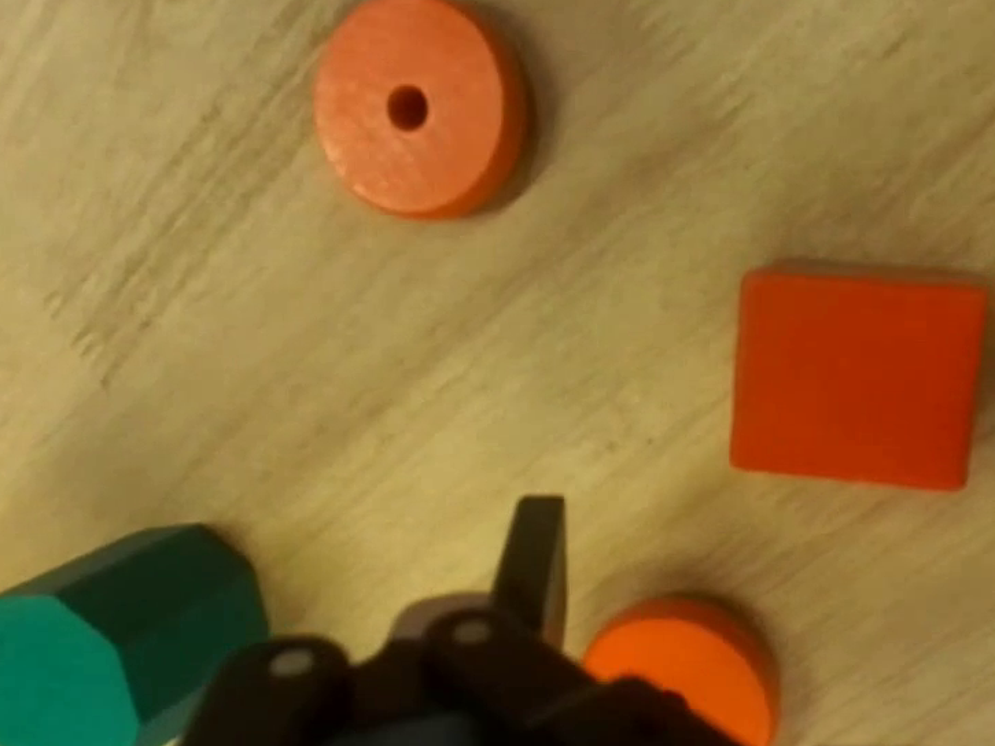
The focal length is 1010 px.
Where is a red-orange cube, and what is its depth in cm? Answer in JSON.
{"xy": [859, 379], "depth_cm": 13.6}
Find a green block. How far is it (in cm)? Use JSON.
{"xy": [113, 661], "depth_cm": 17.4}
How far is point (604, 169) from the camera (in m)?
0.173
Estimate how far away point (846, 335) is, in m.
0.136
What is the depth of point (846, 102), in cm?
16.1
